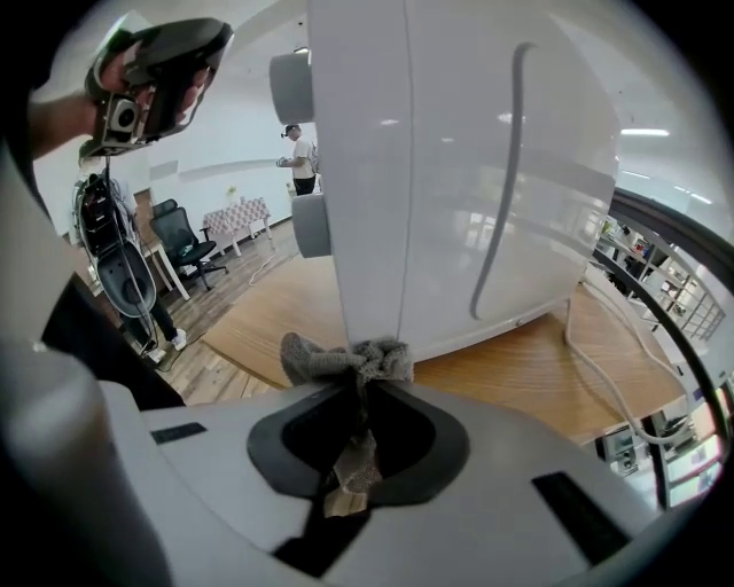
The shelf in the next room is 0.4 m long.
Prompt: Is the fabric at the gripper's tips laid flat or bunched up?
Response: Bunched up

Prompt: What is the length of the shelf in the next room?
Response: The shelf in the next room is 0.4 m long.

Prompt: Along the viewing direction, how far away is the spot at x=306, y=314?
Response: 7.9 inches

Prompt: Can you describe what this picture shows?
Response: A gripper holds a grey cloth beside a white appliance on a wooden table, with people and furniture in the room behind.

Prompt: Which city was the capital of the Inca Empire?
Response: The capital of the Inca Empire was Cusco.

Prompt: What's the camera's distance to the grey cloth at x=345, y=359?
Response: 3.8 inches

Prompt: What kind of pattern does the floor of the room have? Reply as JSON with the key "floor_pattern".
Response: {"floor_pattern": "wood planks"}

